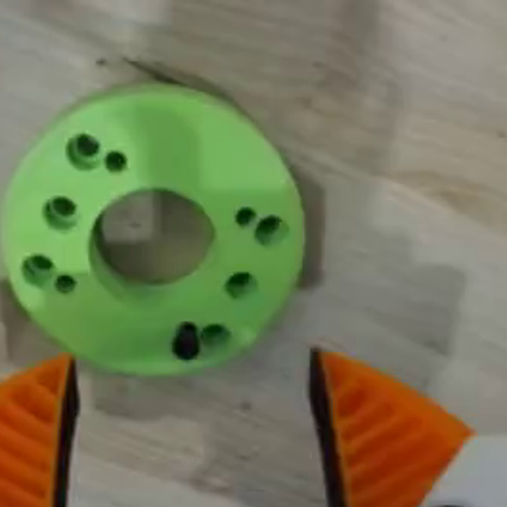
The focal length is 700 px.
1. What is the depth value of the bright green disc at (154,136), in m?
0.188 metres from the camera.
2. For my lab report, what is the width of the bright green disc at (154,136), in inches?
3.4 inches wide.
